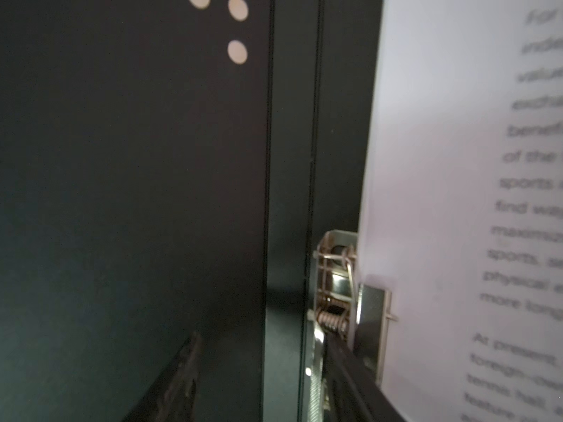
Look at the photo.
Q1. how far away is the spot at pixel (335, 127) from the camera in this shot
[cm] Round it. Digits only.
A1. 11

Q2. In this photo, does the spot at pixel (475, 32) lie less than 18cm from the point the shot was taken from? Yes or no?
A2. Yes.

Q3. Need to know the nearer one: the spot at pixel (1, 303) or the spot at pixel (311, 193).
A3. spot at pixel (1, 303)

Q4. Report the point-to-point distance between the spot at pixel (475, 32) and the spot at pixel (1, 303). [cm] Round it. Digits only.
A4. 17

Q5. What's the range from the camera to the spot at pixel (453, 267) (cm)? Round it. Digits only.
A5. 9

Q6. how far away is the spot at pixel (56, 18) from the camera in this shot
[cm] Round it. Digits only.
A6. 7

